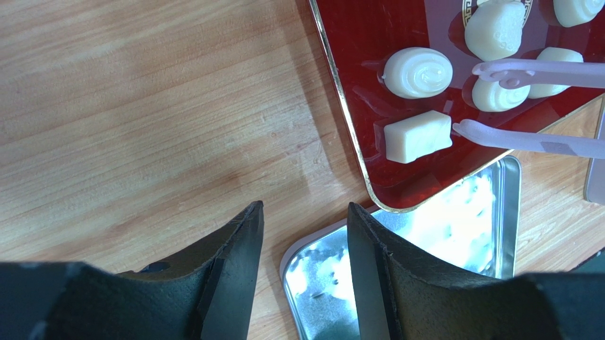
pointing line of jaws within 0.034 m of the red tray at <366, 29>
no

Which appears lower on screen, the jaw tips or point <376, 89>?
The jaw tips.

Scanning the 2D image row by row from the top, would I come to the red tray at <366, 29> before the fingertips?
Yes.

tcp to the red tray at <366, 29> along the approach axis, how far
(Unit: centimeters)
Roughly 7.0 cm.

